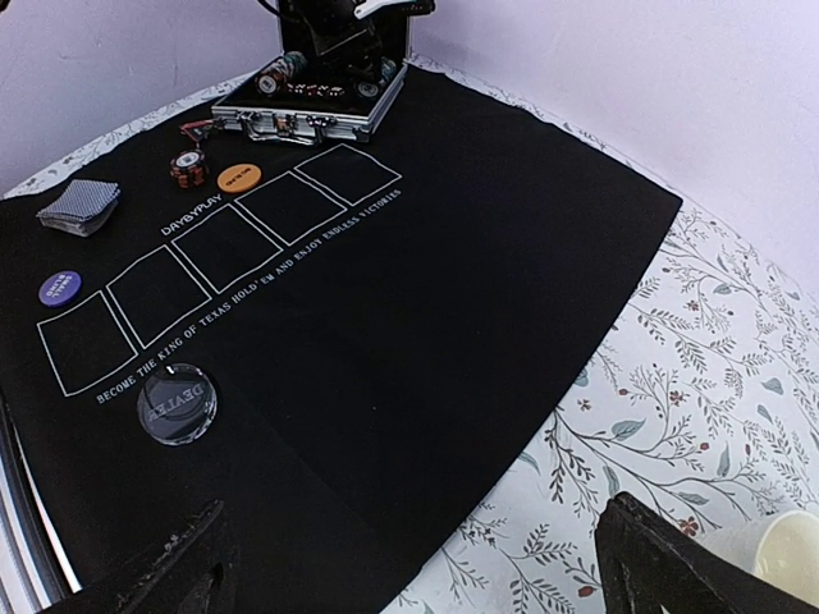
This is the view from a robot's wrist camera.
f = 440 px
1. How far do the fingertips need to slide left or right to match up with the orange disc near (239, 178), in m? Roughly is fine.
left: 0.18 meters
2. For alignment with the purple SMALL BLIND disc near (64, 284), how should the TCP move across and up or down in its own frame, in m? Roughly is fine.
left: 0.33 meters / down: 0.03 meters
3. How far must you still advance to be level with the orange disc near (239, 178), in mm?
382 millimeters
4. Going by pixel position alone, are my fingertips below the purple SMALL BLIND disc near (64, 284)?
yes
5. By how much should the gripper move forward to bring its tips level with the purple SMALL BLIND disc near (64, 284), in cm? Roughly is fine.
24 centimeters
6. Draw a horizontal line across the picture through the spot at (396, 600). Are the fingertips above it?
yes
